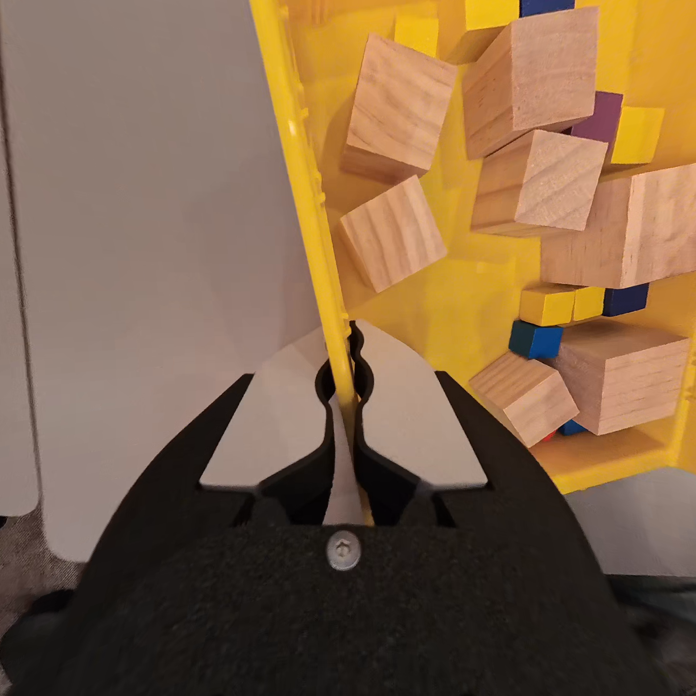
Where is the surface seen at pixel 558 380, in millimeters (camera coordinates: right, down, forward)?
(123, 19, 171)

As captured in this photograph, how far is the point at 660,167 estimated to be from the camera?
0.159 metres

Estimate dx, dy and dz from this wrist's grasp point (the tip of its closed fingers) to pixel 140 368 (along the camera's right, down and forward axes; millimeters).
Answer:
(-175, 27, 105)

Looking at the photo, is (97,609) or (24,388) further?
(24,388)

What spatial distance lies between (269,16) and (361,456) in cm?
10.8

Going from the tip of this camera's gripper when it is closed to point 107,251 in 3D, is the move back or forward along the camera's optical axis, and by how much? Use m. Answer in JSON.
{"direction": "forward", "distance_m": 0.089}

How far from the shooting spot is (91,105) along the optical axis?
216 millimetres

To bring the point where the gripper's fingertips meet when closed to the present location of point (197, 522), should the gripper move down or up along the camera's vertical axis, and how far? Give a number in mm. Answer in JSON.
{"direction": "down", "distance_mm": 43}

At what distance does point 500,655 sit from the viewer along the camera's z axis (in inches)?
1.53

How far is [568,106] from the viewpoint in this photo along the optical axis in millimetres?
128

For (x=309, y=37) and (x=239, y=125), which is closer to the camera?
(x=309, y=37)

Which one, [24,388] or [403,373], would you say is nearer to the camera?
[403,373]

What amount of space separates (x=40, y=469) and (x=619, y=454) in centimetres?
45.3

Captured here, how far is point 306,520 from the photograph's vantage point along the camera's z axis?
0.761 ft

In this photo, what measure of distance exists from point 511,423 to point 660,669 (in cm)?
53.8

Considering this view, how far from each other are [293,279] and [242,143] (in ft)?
0.355

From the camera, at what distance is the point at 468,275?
0.181 metres

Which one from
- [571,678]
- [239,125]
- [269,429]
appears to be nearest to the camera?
[571,678]

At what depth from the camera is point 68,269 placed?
0.234 meters

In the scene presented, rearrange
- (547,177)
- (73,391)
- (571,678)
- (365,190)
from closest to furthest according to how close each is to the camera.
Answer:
(571,678) < (547,177) < (365,190) < (73,391)

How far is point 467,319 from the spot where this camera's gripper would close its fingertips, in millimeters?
92

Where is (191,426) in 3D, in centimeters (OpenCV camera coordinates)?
(-4.1, 2.0, 7.6)

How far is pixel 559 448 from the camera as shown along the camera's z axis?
0.197 meters

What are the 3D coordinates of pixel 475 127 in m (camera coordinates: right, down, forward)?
(0.066, -0.114, 0.150)

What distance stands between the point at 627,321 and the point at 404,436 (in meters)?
0.212

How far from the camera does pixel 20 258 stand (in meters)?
0.252

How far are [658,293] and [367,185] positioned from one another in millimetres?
186
